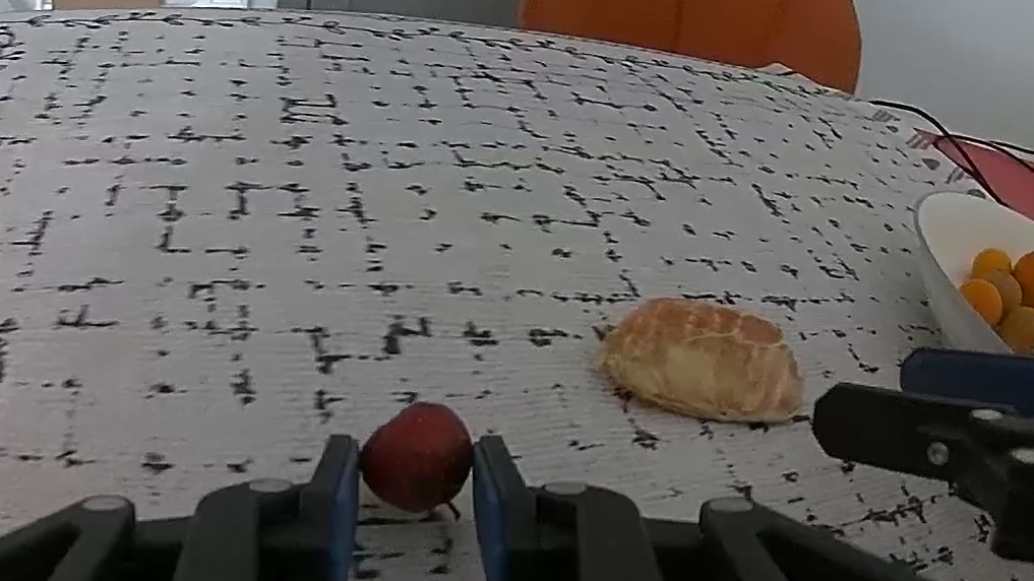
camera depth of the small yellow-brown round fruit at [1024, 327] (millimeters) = 255
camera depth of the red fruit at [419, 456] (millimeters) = 143
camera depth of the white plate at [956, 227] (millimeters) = 308
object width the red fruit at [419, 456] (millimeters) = 22
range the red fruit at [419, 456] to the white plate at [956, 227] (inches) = 12.6
